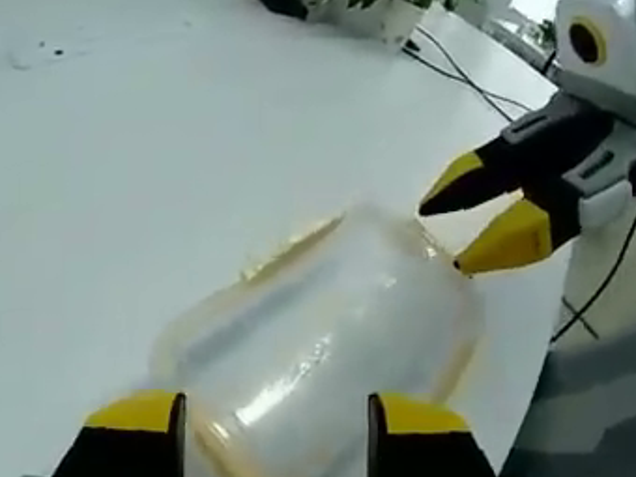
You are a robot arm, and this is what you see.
Relative to the camera, the surface at <491, 25> sits at a depth of 286.1 cm.
The distance from the camera to the surface at <545, 300> is 38.1 cm.
In this image, the depth of the surface at <43, 64> is roughly 32.6 cm.
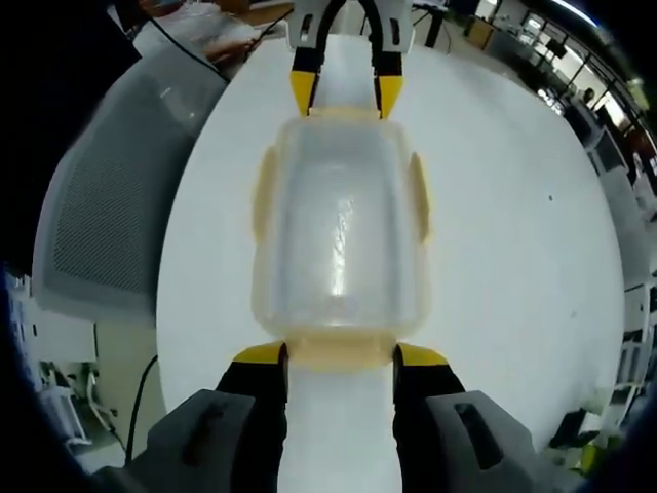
Relative to the camera, the surface at <466, 185> sits at a depth of 22.7 cm.
The distance from the camera to the white table at pixel <514, 226> is 21.6 cm.
In this image, the depth of the surface at <435, 287> is roughly 19.4 cm.
